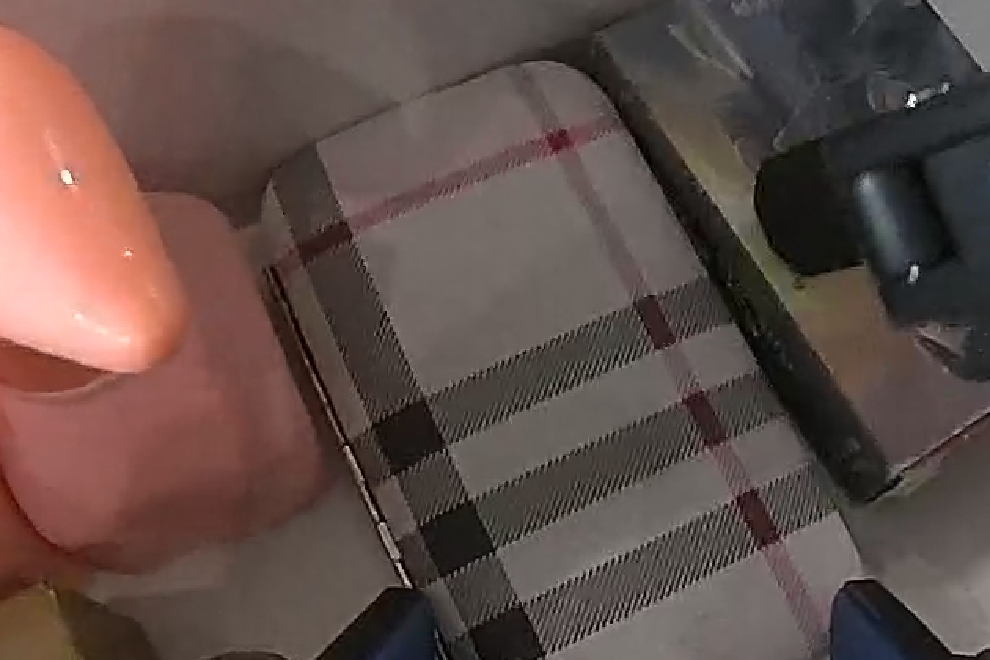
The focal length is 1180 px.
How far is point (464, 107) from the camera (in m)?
0.186
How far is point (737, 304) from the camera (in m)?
0.184
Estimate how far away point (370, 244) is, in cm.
17.7
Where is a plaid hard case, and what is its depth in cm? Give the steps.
Pixel: (616, 525)
Opposite edges: (371, 498), (734, 327)
Size in the image = sqrt((734 - 371)**2 + (498 - 327)**2) = 401 px
Actual size ~ 6.0 cm
Distance from the camera = focal length * actual size / size in the image = 1180 * 6.0 / 401 = 17.7 cm
